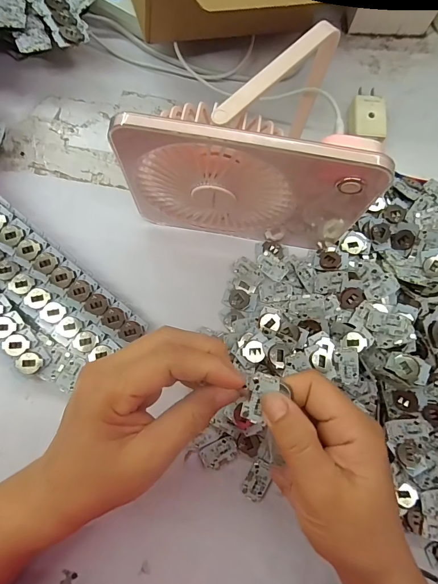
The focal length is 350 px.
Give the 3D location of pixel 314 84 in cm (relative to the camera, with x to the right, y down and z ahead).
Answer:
(7.2, -15.6, 26.0)

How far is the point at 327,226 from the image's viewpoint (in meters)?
0.310

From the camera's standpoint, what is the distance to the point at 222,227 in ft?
1.046

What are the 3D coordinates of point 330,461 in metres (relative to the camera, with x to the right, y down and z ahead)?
(0.061, 0.092, 0.188)

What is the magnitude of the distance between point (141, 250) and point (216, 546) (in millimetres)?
252

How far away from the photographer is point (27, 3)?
1.071ft

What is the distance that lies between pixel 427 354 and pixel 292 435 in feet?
0.514

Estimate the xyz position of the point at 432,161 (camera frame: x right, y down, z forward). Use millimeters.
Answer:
(218, -133, 354)

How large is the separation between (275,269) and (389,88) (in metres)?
0.244

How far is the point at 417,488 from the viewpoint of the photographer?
0.900 ft

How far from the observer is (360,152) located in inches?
7.99

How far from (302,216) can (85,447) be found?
255 mm

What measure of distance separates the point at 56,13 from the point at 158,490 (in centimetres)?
42.8

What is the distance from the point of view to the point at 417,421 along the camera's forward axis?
0.271 metres

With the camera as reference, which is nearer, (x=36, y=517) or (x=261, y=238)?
(x=36, y=517)

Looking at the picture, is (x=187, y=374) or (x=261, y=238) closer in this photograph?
(x=187, y=374)

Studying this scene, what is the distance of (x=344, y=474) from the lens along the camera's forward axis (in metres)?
0.186

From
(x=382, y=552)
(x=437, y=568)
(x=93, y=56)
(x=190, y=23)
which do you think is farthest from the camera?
(x=93, y=56)

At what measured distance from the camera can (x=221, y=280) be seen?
318 millimetres

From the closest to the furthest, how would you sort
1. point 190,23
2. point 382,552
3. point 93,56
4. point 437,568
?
point 382,552
point 437,568
point 190,23
point 93,56

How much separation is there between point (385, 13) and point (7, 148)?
0.422 metres

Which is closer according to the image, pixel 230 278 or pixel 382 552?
pixel 382 552

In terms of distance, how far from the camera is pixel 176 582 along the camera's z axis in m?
0.263
